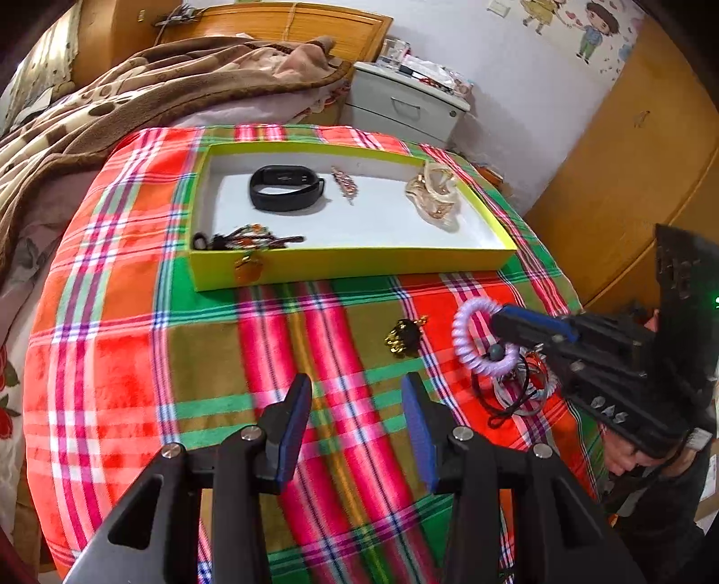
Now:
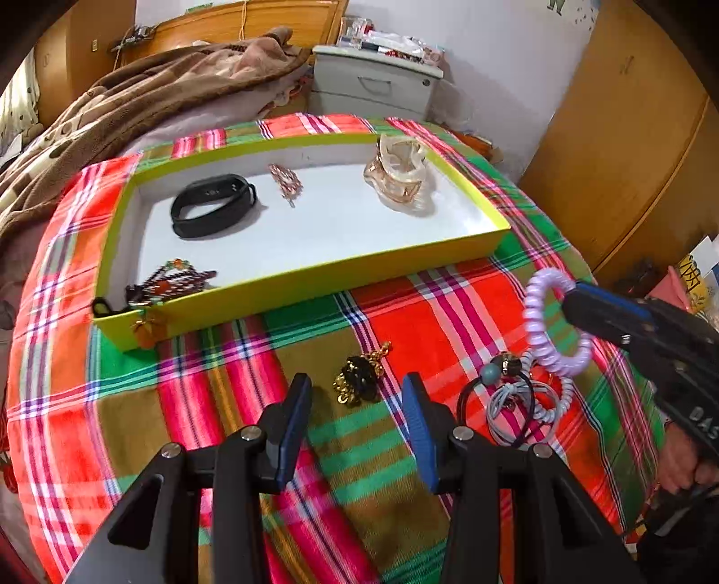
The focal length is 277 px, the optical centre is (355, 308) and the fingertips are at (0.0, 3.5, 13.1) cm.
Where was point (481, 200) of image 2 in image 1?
[496, 226]
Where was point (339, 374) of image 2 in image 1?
[391, 331]
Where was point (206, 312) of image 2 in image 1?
[293, 267]
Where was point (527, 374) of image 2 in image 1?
[524, 356]
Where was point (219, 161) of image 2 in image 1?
[288, 153]
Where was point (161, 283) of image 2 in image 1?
[244, 239]
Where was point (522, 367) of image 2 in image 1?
[520, 350]
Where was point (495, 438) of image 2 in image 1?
[499, 400]
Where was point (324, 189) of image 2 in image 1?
[375, 195]
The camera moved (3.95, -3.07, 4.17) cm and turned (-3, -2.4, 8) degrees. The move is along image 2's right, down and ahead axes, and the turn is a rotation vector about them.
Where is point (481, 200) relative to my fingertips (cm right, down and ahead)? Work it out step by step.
Match in image 1: (496, 226)
Lens distortion: too large to triangulate
Depth by eye ≈ 20.3 cm
Right of the camera ≈ 10.7 cm
Down from the camera ≈ -9.1 cm
Offset = (right, down, depth) − fingertips = (10.7, -9.1, 20.3) − (0.0, 3.5, 13.1) = (10.7, -12.6, 7.2) cm
Would closing now pinch that exact spot? no
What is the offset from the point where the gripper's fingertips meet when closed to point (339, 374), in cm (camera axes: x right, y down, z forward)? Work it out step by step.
Match in image 1: (391, 331)
Lens distortion: small
Without the rotation = (391, 331) rotated by (3, 2.4, -8) degrees = (405, 311)
Parallax in x = 405 − 339 = 66 px
Pixels from centre = 405 − 355 = 50 px
Depth = (focal length × move right − pixels from centre × move ahead) / parallax = (277 × 3.95 − 50 × 4.17) / 66 = (1094.15 − 208.5) / 66 = 885.65 / 66 = 13.4 cm
Right of the camera = (x − centre x) × depth / focal length = (339 − 355) × 13.4 / 277 = -0.8 cm
Down from the camera = (y − centre y) × depth / focal length = (374 − 308) × 13.4 / 277 = 3.2 cm
Offset = (right, down, depth) − fingertips = (-0.8, 3.2, 13.4) − (0.0, 3.5, 13.1) = (-0.8, -0.3, 0.3) cm
Would closing now pinch that exact spot? yes
